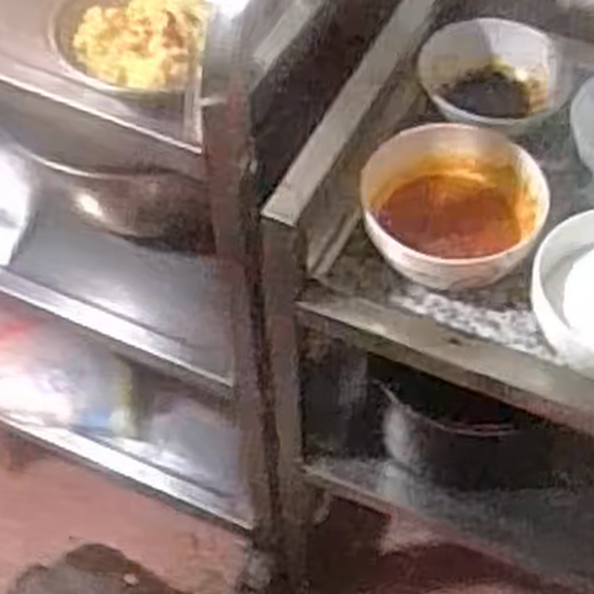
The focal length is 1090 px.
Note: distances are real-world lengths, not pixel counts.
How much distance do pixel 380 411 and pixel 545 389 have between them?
0.741ft

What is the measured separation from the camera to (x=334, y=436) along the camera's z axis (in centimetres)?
105.3

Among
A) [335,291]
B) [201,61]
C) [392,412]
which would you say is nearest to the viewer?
[201,61]

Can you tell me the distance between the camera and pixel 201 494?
4.310 feet

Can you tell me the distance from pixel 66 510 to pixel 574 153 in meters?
0.875

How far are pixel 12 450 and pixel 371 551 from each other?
20.46 inches

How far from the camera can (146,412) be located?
1.331 m

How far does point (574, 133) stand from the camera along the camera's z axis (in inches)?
38.15

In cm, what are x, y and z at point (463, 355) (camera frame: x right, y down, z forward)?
(12.8, 4.5, 82.7)

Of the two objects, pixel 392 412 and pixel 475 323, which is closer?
pixel 475 323

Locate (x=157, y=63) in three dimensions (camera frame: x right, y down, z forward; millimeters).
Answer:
(-99, -168, 803)

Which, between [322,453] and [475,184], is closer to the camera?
[475,184]

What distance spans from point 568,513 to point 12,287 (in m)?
0.581

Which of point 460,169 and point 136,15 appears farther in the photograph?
point 460,169

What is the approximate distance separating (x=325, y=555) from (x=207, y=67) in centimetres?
75.1

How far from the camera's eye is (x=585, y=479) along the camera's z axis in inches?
39.11

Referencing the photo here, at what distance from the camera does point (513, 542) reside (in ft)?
3.439

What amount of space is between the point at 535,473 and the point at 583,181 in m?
0.280

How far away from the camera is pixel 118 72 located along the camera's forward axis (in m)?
0.827

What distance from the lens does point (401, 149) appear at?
0.908m

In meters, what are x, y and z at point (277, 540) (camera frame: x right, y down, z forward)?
(-0.023, 0.302, 1.348)

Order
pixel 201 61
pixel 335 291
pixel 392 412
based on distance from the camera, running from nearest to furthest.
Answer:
pixel 201 61, pixel 335 291, pixel 392 412

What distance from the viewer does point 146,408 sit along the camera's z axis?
133.4cm
